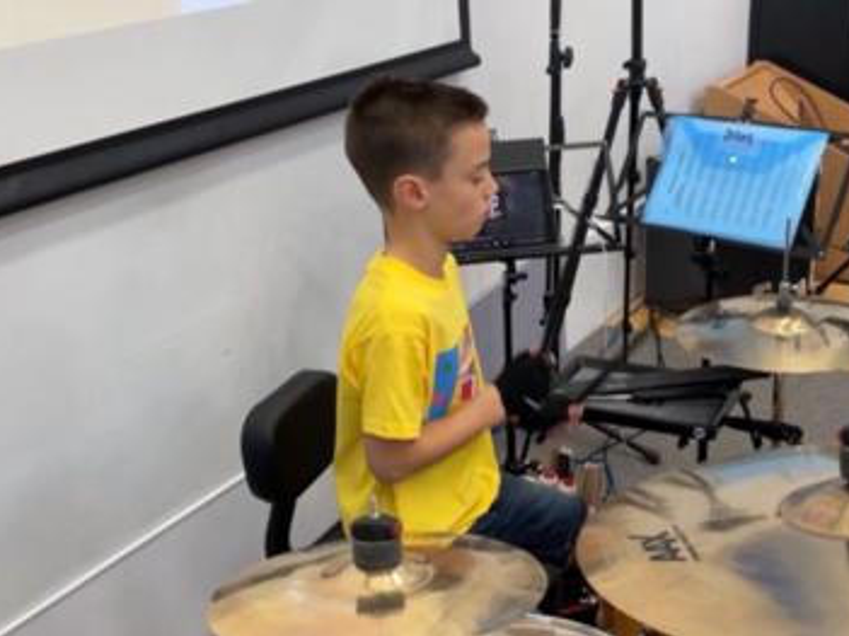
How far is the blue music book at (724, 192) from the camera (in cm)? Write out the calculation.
Edges: (660, 163), (811, 193)
Real size ≈ 27.9 cm
Size in the image = √((811 − 660)² + (193 − 163)²) = 154 px
Focal length ≈ 1220 px
Depth = focal length × real size ÷ size in the image = 1220 × 27.9 ÷ 154 = 221.0 cm
